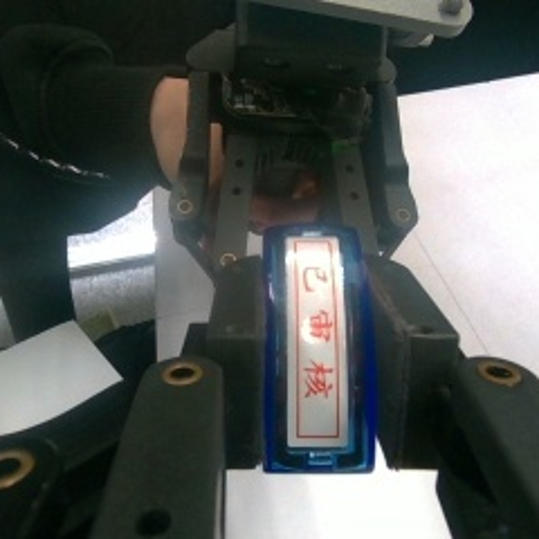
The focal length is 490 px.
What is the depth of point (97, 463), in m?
0.07
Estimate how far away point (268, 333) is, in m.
0.09
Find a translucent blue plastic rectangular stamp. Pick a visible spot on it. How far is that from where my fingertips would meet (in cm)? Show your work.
Where the fingertips would meet: at (304, 297), depth ≈ 11.2 cm
Translucent blue plastic rectangular stamp: at (317, 380), depth ≈ 8.6 cm
Ahead = object depth − fingertip depth = 8.6 − 11.2 = -2.6 cm
Right of the fingertips ≈ 0.0 cm
Down from the fingertips ≈ 1.3 cm
Total distance = √(ahead² + right² + down²) = √((-2.6)² + 0.0² + 1.3²) = 2.9 cm
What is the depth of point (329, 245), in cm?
9.6
